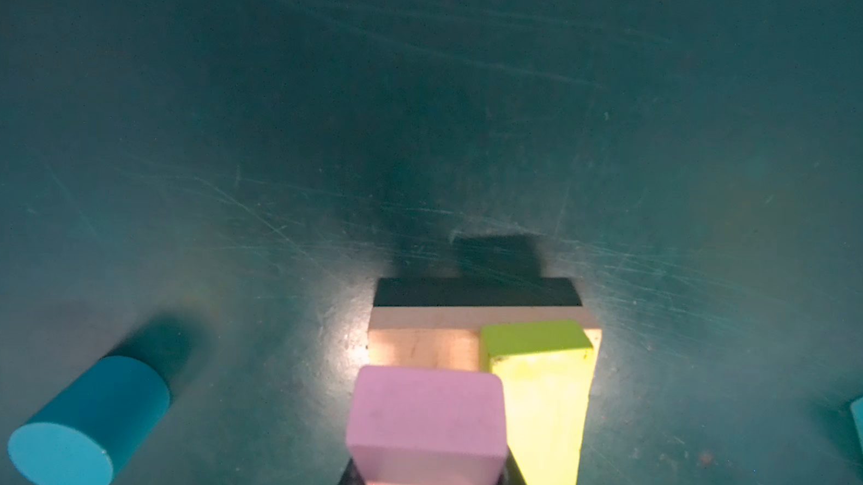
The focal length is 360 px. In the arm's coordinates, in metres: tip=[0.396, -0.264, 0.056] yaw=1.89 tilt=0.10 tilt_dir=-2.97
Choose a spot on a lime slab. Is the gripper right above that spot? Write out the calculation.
Lime slab: at (544, 403)
Where the gripper would land: (417, 470)
Gap right in the picture ≈ 0.038 m
Gap up in the picture ≈ 0.004 m
Picture right, in the arm's axes = (cos(yaw), sin(yaw)) = (cos(1.89), sin(1.89)) = (-0.314, 0.949)
Picture up, in the arm's axes = (-sin(yaw), cos(yaw)) = (-0.949, -0.314)
Move = gap right × picture right + gap up × picture up = 0.038 × (-0.314, 0.949) + 0.004 × (-0.949, -0.314) = (-0.016, 0.035) m
Goal = tip + move = (0.396, -0.264) + (-0.016, 0.035) = (0.380, -0.229) m
Distance to move = √((-0.016)² + 0.035²) = 0.038 m
Lined up (within 0.02 m)? 0.038 ≥ 0.02, so no
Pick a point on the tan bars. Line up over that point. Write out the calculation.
Tan bars: at (426, 350)
Where the gripper would land: (417, 470)
Gap right in the picture ≈ 0.003 m
Gap up in the picture ≈ 0.013 m
Picture right, in the arm's axes = (cos(yaw), sin(yaw)) = (cos(1.89), sin(1.89)) = (-0.314, 0.949)
Picture up, in the arm's axes = (-sin(yaw), cos(yaw)) = (-0.949, -0.314)
Move = gap right × picture right + gap up × picture up = 0.003 × (-0.314, 0.949) + 0.013 × (-0.949, -0.314) = (-0.013, -0.001) m
Goal = tip + move = (0.396, -0.264) + (-0.013, -0.001) = (0.383, -0.265) m
Distance to move = √((-0.013)² + (-0.001)²) = 0.013 m
Lined up to begin with (within 0.02 m)? 0.013 < 0.02, so yes
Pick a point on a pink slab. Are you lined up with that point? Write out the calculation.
Pink slab: at (426, 426)
Where the gripper would land: (417, 470)
Gap right in the picture ≈ 0.002 m
Gap up in the picture ≈ 0.026 m
Picture right, in the arm's axes = (cos(yaw), sin(yaw)) = (cos(1.89), sin(1.89)) = (-0.314, 0.949)
Picture up, in the arm's axes = (-sin(yaw), cos(yaw)) = (-0.949, -0.314)
Move = gap right × picture right + gap up × picture up = 0.002 × (-0.314, 0.949) + 0.026 × (-0.949, -0.314) = (-0.025, -0.006) m
Goal = tip + move = (0.396, -0.264) + (-0.025, -0.006) = (0.371, -0.270) m
Distance to move = √((-0.025)² + (-0.006)²) = 0.026 m
Lined up (within 0.02 m)? 0.026 ≥ 0.02, so no
